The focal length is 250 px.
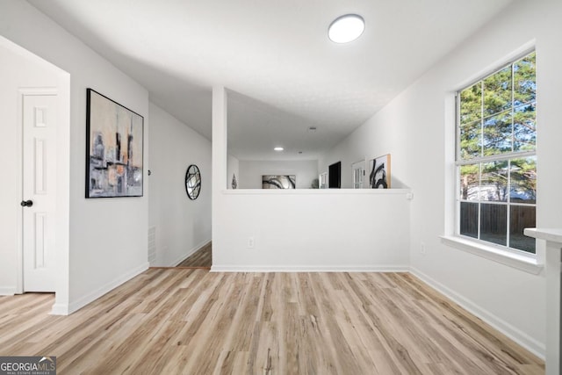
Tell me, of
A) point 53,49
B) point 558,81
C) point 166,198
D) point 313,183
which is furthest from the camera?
point 313,183

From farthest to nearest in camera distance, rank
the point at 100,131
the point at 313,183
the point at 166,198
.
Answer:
the point at 313,183 → the point at 166,198 → the point at 100,131

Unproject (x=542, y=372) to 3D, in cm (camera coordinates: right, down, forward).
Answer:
(141, 100, 135)

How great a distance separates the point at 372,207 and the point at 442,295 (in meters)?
1.14

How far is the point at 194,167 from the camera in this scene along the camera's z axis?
5.46 meters

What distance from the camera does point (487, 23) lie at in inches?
73.2

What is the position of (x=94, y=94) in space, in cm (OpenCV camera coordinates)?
(-170, -85, 228)

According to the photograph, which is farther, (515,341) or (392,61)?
(392,61)

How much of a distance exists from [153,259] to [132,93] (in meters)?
2.33

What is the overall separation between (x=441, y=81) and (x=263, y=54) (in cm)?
172

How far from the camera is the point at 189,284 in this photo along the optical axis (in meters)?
2.63

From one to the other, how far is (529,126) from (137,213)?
146 inches

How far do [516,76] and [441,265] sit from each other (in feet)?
5.51

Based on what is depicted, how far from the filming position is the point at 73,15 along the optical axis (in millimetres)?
1832

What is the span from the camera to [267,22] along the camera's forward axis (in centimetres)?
189

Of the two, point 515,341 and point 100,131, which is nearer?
point 515,341

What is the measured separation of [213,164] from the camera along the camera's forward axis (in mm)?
3076

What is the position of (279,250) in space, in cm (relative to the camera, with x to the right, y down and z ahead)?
(-2, 79, 312)

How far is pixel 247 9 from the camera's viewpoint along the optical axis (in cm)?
175

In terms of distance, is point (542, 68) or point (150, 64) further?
point (150, 64)

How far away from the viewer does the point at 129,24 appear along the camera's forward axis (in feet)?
6.27

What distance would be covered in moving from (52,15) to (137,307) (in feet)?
7.69

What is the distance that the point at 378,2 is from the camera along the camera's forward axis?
1.67 metres
